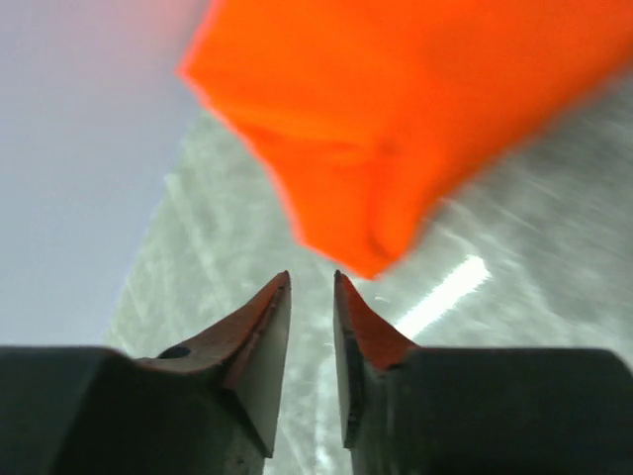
How far back from the lens is point <115, 304>? No need to be exact. Tell me briefly.
Approximately 46 centimeters.
What's the depth to point <162, 293>? No need to be exact. Tell me briefly.
Approximately 39 centimeters.
Which is nearer to the camera, would you say: point <266, 362> or point <581, 315>? Answer in a sentence.
Point <266, 362> is closest.
